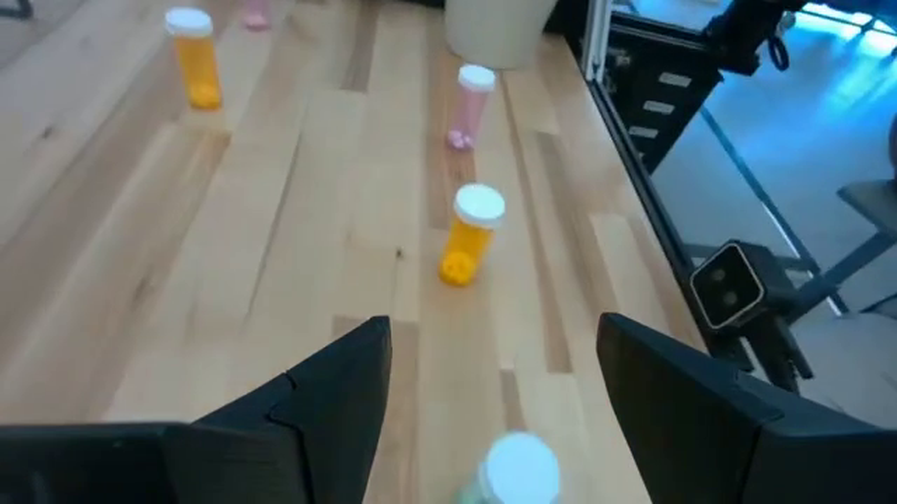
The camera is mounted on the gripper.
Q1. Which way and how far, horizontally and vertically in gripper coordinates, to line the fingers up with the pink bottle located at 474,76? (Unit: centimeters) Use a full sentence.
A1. In gripper coordinates, pointing the fingers straight at the pink bottle located at 474,76 calls for a shift of 0.4 centimeters to the right and 6.6 centimeters up.

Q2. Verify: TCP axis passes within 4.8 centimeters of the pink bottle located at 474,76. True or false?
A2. False

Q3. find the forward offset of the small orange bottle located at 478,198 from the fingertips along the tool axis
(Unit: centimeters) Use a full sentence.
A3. Only counting the approach direction, the small orange bottle located at 478,198 is forward of the fingertip plane by 13.9 centimeters.

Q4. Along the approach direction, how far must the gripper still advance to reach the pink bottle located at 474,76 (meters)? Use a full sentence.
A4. The axial distance from the jaws to the pink bottle located at 474,76 is 0.253 meters.

